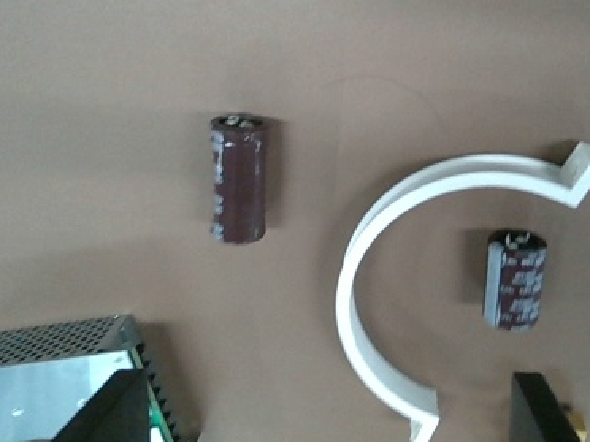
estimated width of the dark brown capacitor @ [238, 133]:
2.5 cm.
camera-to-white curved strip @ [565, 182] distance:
30.1 cm.
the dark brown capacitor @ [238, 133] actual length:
6.5 cm.
